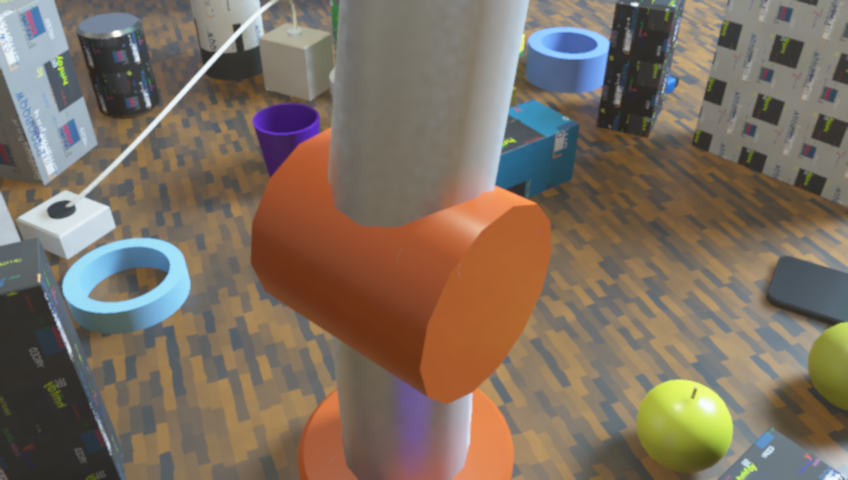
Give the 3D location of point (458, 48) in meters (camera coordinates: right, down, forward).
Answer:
(0.014, -0.077, 0.297)

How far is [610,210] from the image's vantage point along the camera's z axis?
0.758 m

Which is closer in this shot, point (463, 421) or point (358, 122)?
point (358, 122)

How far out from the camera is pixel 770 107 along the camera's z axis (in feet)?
2.547

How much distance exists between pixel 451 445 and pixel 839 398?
29.6 cm

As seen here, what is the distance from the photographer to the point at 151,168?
0.822 meters

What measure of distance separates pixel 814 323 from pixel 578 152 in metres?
0.323

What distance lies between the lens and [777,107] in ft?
2.529

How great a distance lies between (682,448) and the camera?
0.475 metres

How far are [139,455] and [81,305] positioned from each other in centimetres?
15.5

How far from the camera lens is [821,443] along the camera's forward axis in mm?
526

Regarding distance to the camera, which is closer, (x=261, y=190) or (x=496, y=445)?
(x=496, y=445)

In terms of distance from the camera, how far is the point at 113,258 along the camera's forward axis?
2.191 ft

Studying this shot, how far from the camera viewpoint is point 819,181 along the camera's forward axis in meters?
0.772

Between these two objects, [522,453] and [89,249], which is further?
[89,249]

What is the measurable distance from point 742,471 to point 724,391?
5.53 inches

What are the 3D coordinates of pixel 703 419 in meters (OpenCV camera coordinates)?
(0.181, 0.116, 0.475)
